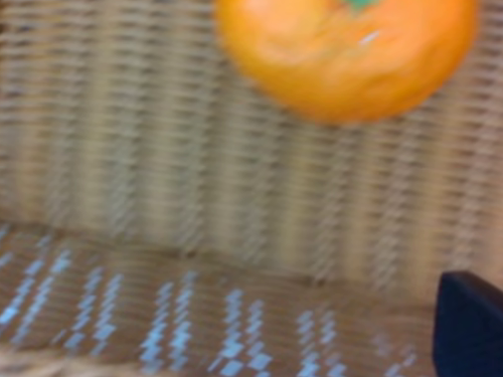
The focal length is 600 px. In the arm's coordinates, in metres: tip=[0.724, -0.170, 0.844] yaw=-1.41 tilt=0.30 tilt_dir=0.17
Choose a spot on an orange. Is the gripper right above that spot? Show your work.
Orange: at (348, 12)
Where the gripper would land: (199, 217)
Offset right in the picture: about 0.037 m
Offset up in the picture: about 0.064 m
Picture right, in the arm's axes = (cos(yaw), sin(yaw)) = (cos(-1.41), sin(-1.41)) = (0.160, -0.987)
Picture up, in the arm's axes = (-sin(yaw), cos(yaw)) = (0.987, 0.160)
Move = offset right * picture right + offset up * picture up = 0.037 * (0.160, -0.987) + 0.064 * (0.987, 0.160) = (0.069, -0.026) m
Goal = tip + move = (0.724, -0.170) + (0.069, -0.026) = (0.793, -0.196) m
Distance to move = sqrt(0.069^2 + (-0.026)^2) = 0.074 m
Lined up (within 0.02 m)? 0.074 >= 0.02, so no
